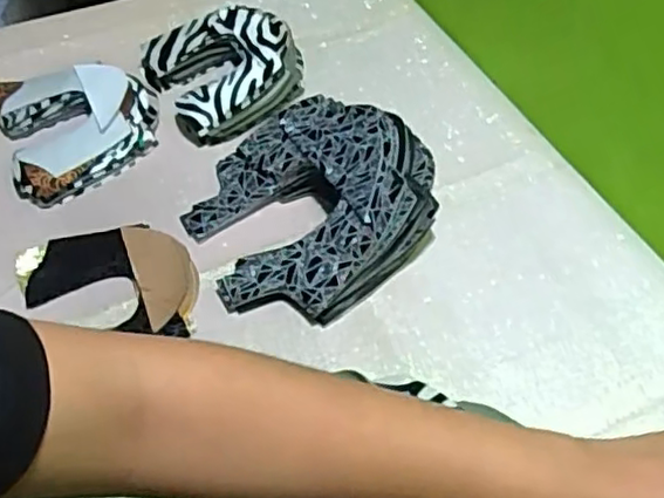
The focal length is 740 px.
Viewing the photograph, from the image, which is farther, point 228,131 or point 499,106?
point 499,106

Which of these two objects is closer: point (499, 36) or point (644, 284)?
point (644, 284)

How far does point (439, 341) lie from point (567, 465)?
0.985ft

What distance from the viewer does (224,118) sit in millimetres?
751

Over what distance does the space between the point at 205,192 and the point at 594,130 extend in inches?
15.43

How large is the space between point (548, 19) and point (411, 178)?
0.26m

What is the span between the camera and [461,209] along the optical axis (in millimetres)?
745

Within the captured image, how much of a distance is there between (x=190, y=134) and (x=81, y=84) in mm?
127

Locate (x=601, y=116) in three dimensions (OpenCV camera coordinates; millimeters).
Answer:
(260, -133, 750)

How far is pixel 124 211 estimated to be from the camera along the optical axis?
689 millimetres

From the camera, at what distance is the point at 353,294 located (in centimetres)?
65.6

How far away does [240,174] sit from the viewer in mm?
716

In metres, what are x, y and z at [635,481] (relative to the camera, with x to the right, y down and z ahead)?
(0.127, 0.097, 0.351)

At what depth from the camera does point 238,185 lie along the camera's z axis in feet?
2.33

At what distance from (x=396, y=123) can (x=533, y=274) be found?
0.18 metres

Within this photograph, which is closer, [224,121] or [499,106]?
[224,121]

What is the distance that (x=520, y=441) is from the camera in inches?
14.10

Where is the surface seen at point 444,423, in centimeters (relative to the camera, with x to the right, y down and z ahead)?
(4.8, 7.6, 35.1)

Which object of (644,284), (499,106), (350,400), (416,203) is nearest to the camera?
(350,400)

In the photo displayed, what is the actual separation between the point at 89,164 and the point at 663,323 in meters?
0.54

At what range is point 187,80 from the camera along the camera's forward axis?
817mm

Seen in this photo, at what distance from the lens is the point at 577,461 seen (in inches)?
14.04

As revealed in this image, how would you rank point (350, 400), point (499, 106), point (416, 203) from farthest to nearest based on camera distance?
point (499, 106) → point (416, 203) → point (350, 400)
